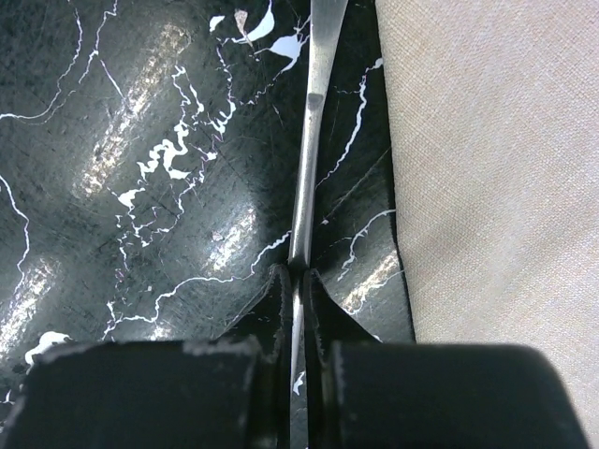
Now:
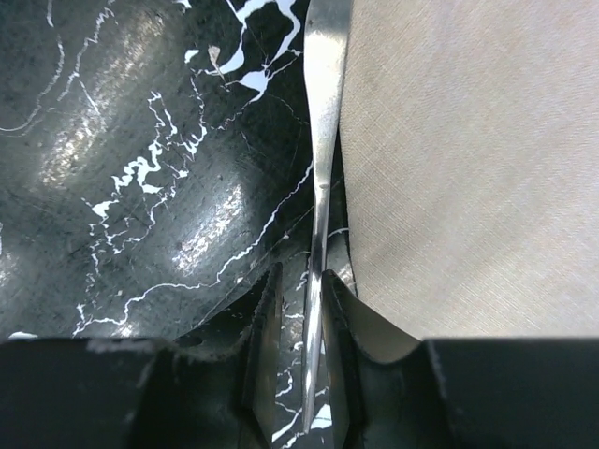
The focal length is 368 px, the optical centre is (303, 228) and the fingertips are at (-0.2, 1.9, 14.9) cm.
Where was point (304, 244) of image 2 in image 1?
[345, 229]
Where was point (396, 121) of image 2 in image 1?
[449, 81]
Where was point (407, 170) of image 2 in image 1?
[462, 138]
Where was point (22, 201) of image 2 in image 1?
[48, 193]
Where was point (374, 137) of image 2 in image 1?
[426, 103]
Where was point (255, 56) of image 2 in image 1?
[287, 19]
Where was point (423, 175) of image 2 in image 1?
[479, 143]
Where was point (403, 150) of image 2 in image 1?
[457, 114]
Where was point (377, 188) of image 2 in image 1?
[430, 163]
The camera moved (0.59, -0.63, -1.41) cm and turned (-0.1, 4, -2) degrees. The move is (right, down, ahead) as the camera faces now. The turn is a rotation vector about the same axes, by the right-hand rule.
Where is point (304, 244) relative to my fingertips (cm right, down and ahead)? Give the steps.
Match in image 1: (345, 229)
Lens distortion: small
With the camera's turn undone = (345, 229) rotated by (0.1, -4, 2) degrees = (319, 229)
Disparity in x = 319 − 304 = 15 px
Pixels from centre = 319 − 303 = 16 px
Depth = (focal length × move right − pixels from centre × move ahead) ÷ disparity = (368 × 0.59 − 16 × (-1.41)) ÷ 15 = (217.12 − (-22.56)) ÷ 15 = 239.68 ÷ 15 = 16.0 cm
Right of the camera = (x − centre x) × depth ÷ focal length = (304 − 303) × 16.0 ÷ 368 = 0.0 cm
Down from the camera = (y − centre y) × depth ÷ focal length = (244 − 228) × 16.0 ÷ 368 = 0.7 cm
From the fingertips = (right, down, depth) − fingertips = (0.0, 0.7, 16.0) − (-0.2, 1.9, 14.9) = (0.2, -1.2, 1.1) cm
Between the fingers? no
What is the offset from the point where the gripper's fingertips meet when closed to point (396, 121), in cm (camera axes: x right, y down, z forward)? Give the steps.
Match in image 1: (449, 81)
Lens distortion: small
With the camera's turn undone = (449, 81) rotated by (0.1, -4, 2) degrees = (425, 89)
Disparity in y = 89 − 121 = -32 px
Pixels from centre = 89 − 228 = -139 px
Depth = (focal length × move down − pixels from centre × move ahead) ÷ disparity = (368 × (-0.63) − (-139) × (-1.41)) ÷ (-32) = (-231.84 − 195.99) ÷ (-32) = -427.83 ÷ (-32) = 13.4 cm
Right of the camera = (x − centre x) × depth ÷ focal length = (396 − 303) × 13.4 ÷ 368 = 3.4 cm
Down from the camera = (y − centre y) × depth ÷ focal length = (121 − 228) × 13.4 ÷ 368 = -3.9 cm
From the fingertips = (right, down, depth) − fingertips = (3.4, -3.9, 13.4) − (-0.2, 1.9, 14.9) = (3.6, -5.8, -1.5) cm
Between the fingers? no
